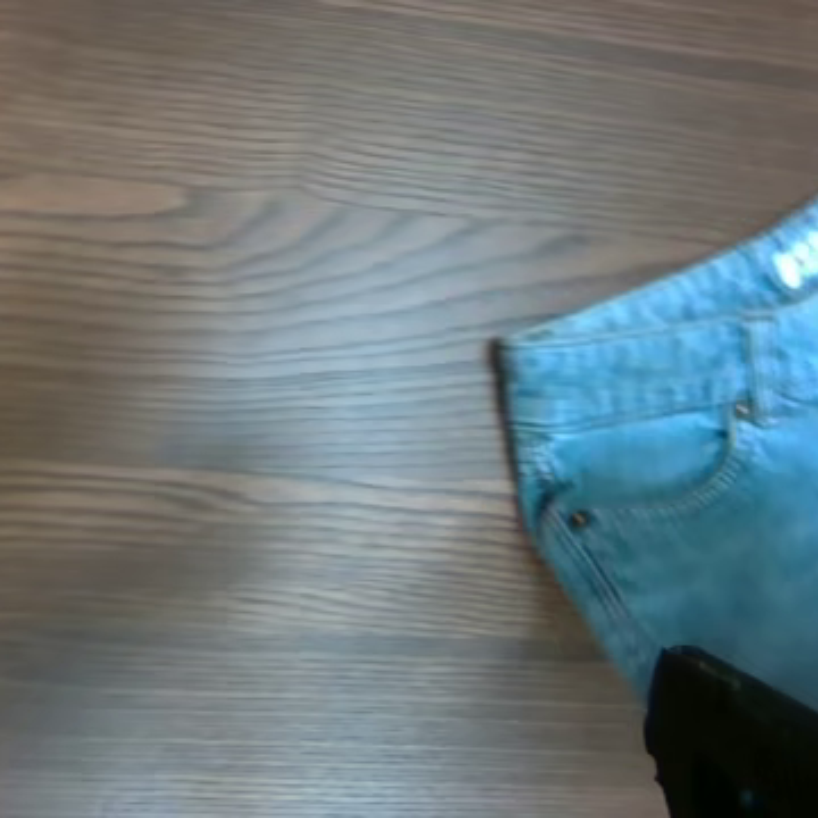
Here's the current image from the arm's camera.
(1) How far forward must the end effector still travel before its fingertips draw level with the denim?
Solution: About 251 millimeters along the axis.
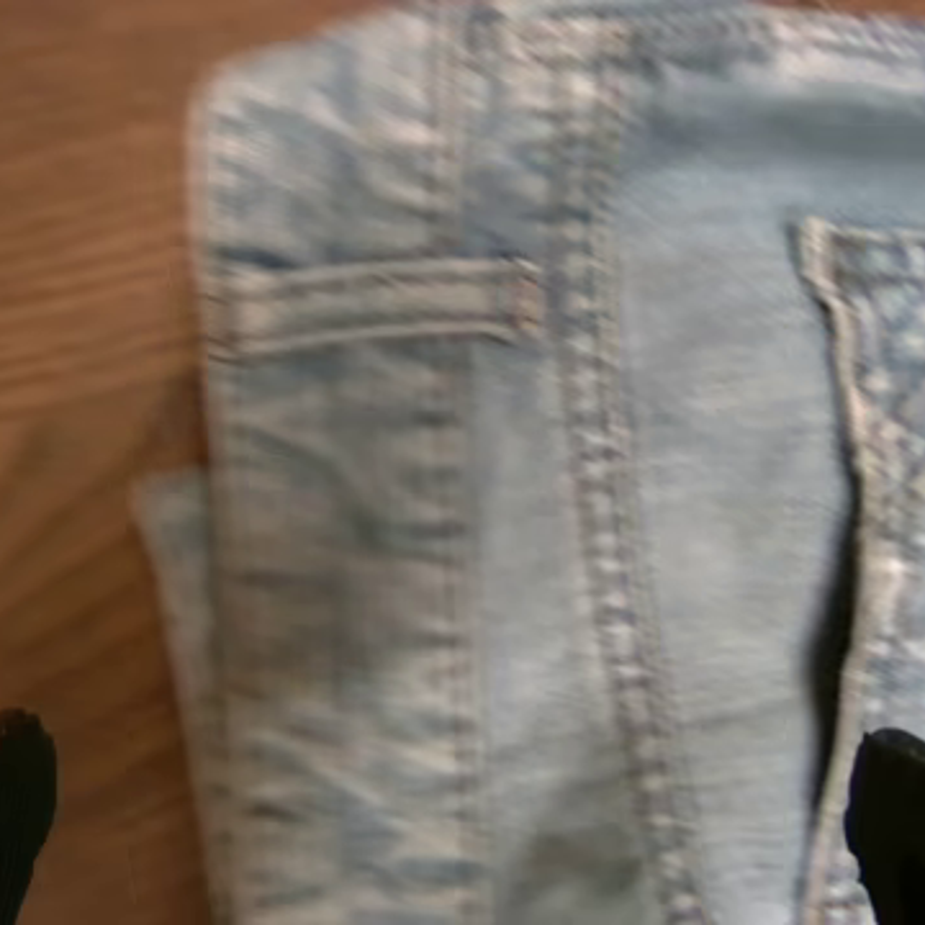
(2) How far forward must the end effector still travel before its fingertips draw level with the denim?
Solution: About 101 millimeters along the axis.
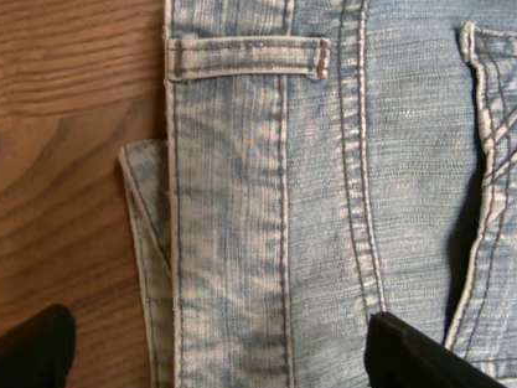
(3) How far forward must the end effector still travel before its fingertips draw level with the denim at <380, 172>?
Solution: About 62 millimeters along the axis.
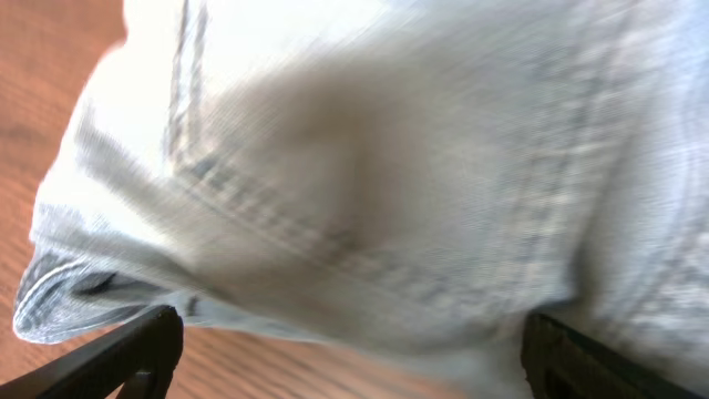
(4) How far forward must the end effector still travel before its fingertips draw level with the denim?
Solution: About 48 millimeters along the axis.
